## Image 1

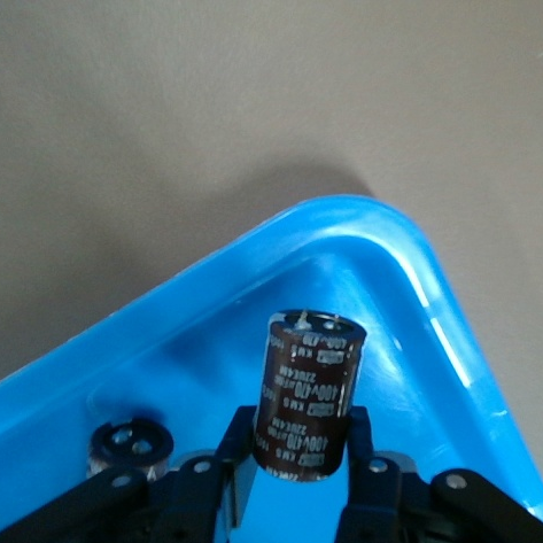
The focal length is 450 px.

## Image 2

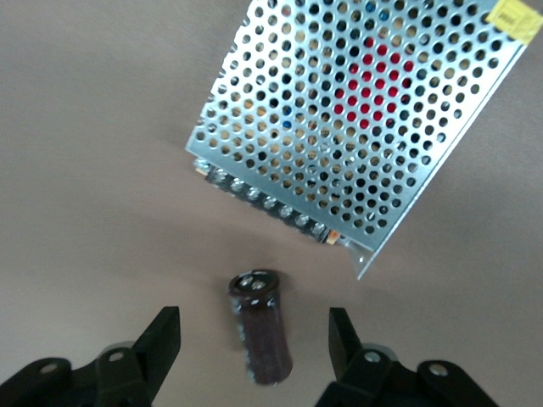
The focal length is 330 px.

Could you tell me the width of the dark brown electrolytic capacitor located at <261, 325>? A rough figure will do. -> 26 mm
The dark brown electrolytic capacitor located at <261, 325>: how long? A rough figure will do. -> 68 mm
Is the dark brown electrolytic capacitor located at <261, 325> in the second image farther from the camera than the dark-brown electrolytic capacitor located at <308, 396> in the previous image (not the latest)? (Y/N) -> Y
